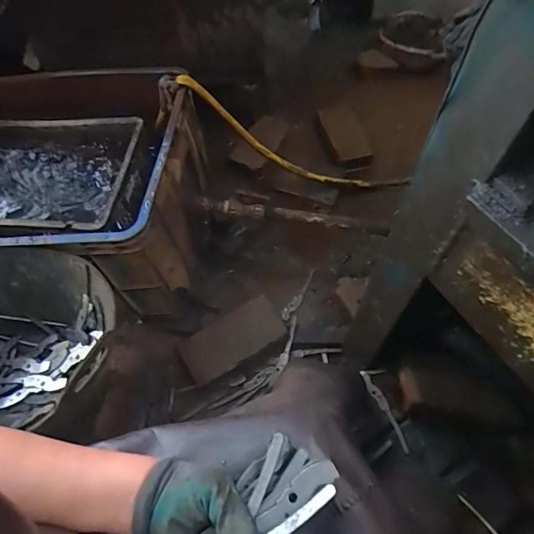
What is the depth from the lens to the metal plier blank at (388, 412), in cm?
87.4
